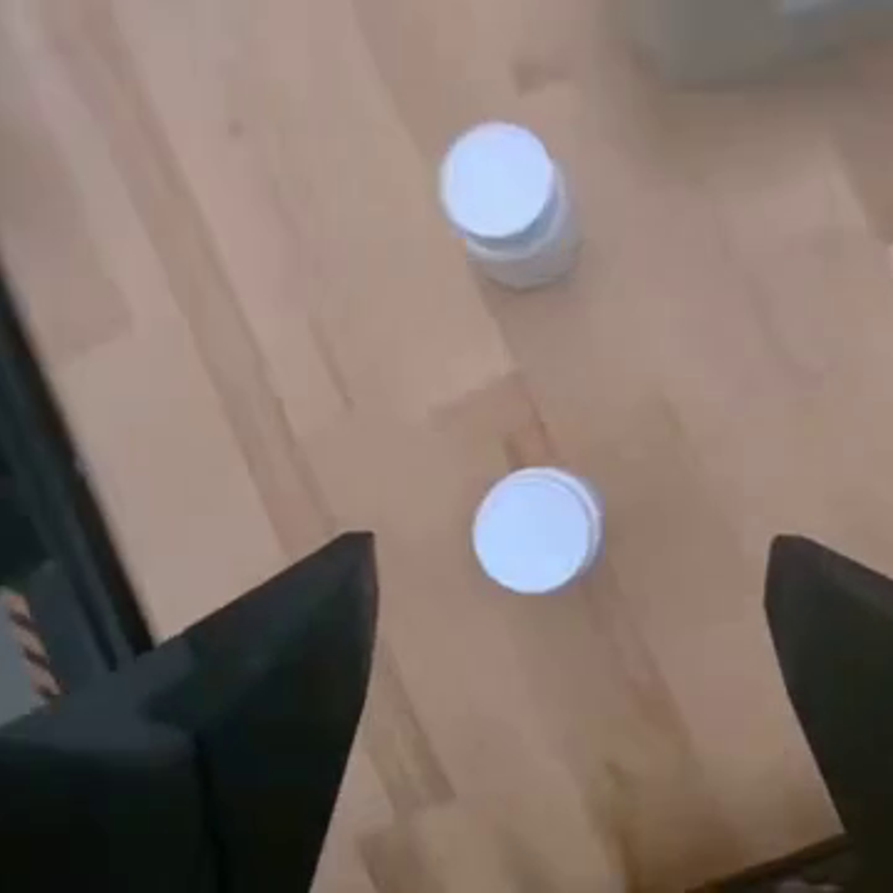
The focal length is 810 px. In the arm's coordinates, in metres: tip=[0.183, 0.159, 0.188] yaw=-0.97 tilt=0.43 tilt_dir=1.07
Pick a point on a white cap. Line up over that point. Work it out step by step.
White cap: at (537, 522)
Going straight down, the gripper lands at: (641, 506)
Offset right in the image ≈ -0.027 m
Offset up in the image ≈ -0.001 m
Image right, in the arm's axes = (cos(yaw), sin(yaw)) = (cos(-0.97), sin(-0.97)) = (0.565, -0.825)
Image up, in the arm's axes = (-sin(yaw), cos(yaw)) = (0.825, 0.565)
Move = offset right * image right + offset up * image up = -0.027 * (0.565, -0.825) + (-0.001) * (0.825, 0.565) = (-0.016, 0.022) m
New position = tip + move = (0.183, 0.159) + (-0.016, 0.022) = (0.167, 0.181) m
Length of the move = sqrt((-0.016)^2 + 0.022^2) = 0.027 m
Lined up already (within 0.02 m)? 0.027 >= 0.02, so no
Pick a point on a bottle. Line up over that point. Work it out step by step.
Bottle: at (502, 184)
Going straight down, the gripper lands at: (641, 506)
Offset right in the image ≈ -0.038 m
Offset up in the image ≈ 0.099 m
Image right, in the arm's axes = (cos(yaw), sin(yaw)) = (cos(-0.97), sin(-0.97)) = (0.565, -0.825)
Image up, in the arm's axes = (-sin(yaw), cos(yaw)) = (0.825, 0.565)
Move = offset right * image right + offset up * image up = -0.038 * (0.565, -0.825) + 0.099 * (0.825, 0.565) = (0.060, 0.087) m
New position = tip + move = (0.183, 0.159) + (0.060, 0.087) = (0.243, 0.246) m
Length of the move = sqrt(0.060^2 + 0.087^2) = 0.106 m
Lined up already (within 0.02 m)? 0.106 >= 0.02, so no
